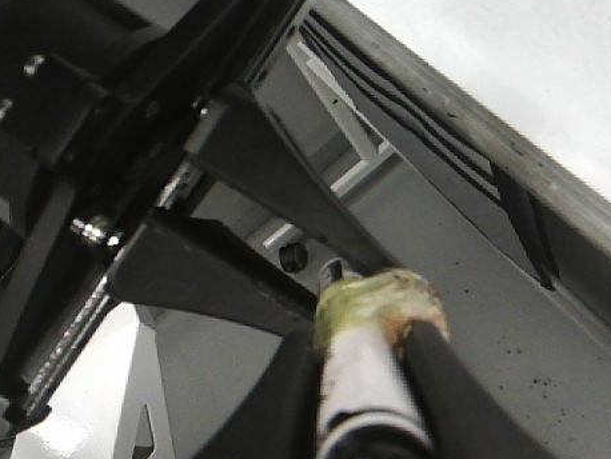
From where the picture was taken, the surface at <52, 78> is about 0.160 m away.
The surface at <522, 8> appears at a camera distance of 0.281 m.
The photo places the surface at <39, 366> at a depth of 0.193 m.
The distance from the camera to the surface at <144, 56> is 0.168 m.
The distance from the camera to the surface at <24, 262> is 0.174 m.
